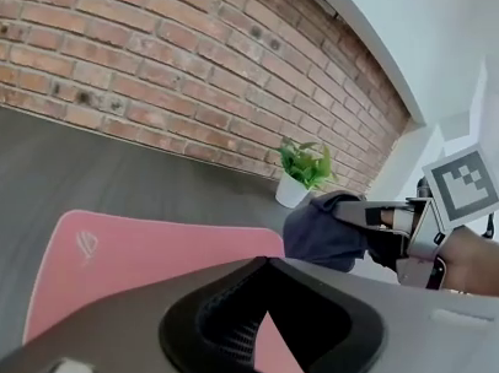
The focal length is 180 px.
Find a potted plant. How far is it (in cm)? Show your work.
Location: (307, 166)
Opposite edges: (283, 172), (330, 176)
Span in pixels = √((330 - 283)² + (176 - 172)²) = 47 px
Physical span ≈ 14.4 cm
Distance from the camera = focal length × physical span / span in pixels = 180 × 14.4 / 47 = 55.1 cm
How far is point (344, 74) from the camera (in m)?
0.69
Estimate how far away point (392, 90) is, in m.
0.86
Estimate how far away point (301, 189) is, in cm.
55.2
